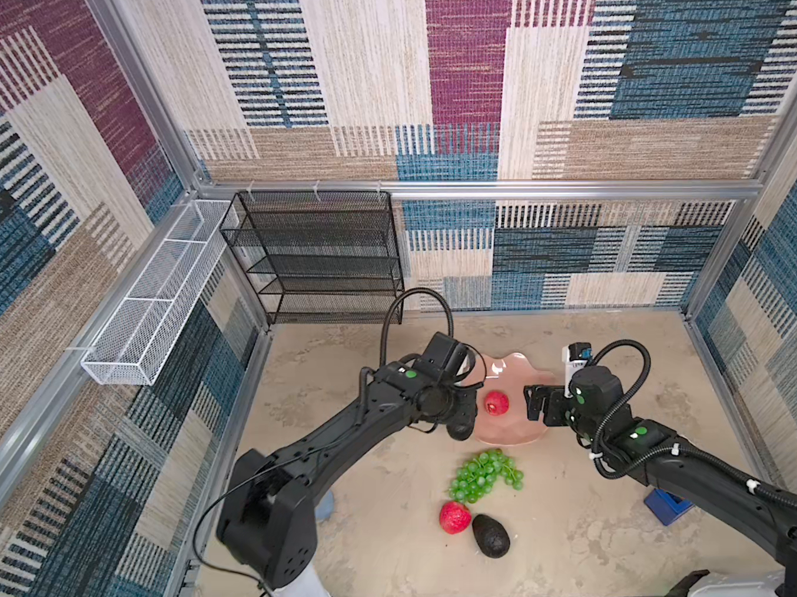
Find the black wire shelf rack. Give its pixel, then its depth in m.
(308, 262), 1.141 m
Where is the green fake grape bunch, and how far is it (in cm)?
(477, 475), 89.0 cm
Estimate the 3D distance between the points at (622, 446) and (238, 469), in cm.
47.7
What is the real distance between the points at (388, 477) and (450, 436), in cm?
19.6
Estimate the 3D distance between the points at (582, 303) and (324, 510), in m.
0.855
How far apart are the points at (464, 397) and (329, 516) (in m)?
0.376
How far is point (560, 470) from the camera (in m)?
0.939
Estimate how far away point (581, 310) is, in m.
1.282
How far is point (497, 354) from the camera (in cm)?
114.2
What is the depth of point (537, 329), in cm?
119.8
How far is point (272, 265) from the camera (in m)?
1.104
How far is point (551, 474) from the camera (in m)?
0.933
